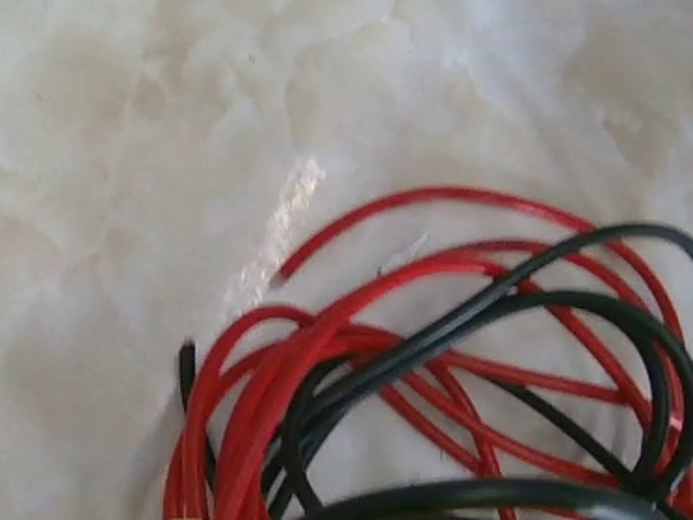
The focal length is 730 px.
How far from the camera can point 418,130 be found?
181 mm

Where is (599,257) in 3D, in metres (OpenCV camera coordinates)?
(0.063, -0.001, 0.186)

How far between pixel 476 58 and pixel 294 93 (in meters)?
0.051

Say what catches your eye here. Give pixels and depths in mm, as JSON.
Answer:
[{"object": "pale marbled table", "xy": [6, 121], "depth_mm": 150}]

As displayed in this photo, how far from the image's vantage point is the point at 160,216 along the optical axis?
15.5 cm

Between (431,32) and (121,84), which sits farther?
(431,32)

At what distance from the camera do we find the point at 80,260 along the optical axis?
147 mm

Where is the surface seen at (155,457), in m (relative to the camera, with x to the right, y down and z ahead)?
(-0.038, 0.039, 0.141)

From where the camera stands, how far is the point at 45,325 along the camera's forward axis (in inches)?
5.56

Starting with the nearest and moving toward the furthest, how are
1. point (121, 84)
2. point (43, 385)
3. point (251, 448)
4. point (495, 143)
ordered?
point (251, 448)
point (43, 385)
point (121, 84)
point (495, 143)

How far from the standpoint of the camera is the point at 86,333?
14.3cm

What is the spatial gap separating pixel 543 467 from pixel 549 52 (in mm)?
109

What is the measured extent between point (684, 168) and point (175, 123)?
5.36 inches

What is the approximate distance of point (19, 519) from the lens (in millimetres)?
130

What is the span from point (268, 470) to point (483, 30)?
127 mm

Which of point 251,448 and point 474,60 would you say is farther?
point 474,60

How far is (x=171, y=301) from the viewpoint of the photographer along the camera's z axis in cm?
15.0

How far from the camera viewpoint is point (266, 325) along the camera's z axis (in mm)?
155
